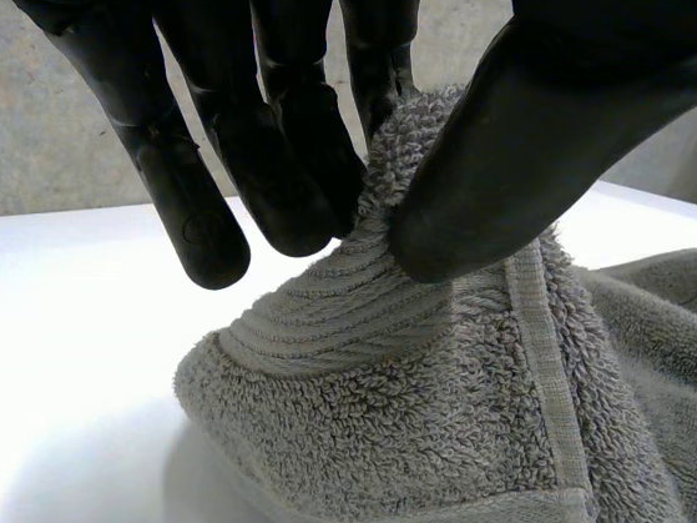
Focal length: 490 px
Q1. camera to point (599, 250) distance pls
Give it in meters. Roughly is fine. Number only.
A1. 0.55

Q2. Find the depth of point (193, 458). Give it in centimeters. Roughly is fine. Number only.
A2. 25

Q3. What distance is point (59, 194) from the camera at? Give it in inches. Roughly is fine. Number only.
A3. 26

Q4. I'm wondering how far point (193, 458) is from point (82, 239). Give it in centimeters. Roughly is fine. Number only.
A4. 41

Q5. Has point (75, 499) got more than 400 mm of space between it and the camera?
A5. nope

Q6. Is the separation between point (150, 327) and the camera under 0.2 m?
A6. nope

